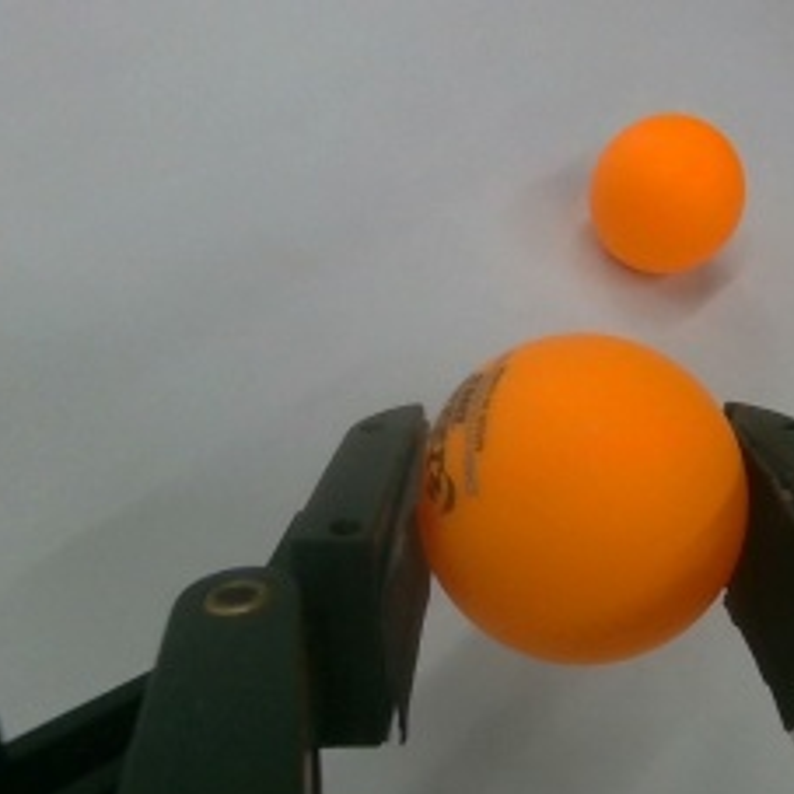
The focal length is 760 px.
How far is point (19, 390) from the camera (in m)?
0.160
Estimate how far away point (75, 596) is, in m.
0.140
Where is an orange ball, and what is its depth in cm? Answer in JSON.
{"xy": [585, 480], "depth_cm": 7.1}
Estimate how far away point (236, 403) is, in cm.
16.7
